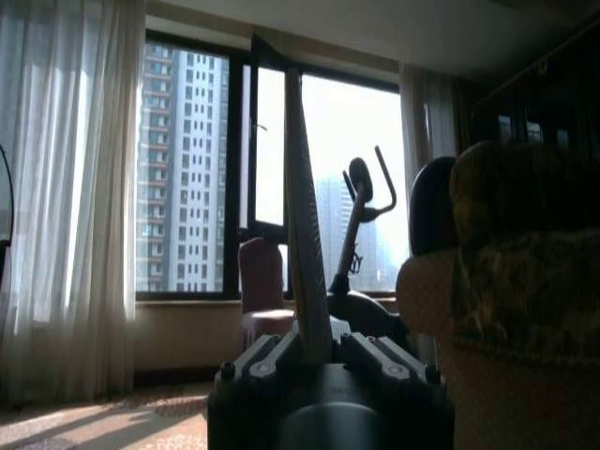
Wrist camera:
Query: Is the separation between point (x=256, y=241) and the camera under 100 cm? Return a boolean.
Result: False
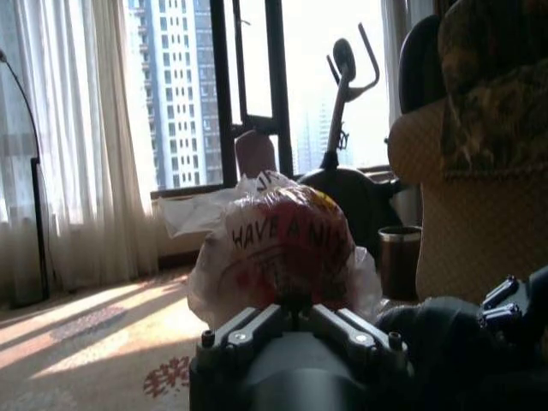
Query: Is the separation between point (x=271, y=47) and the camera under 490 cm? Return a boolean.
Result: True
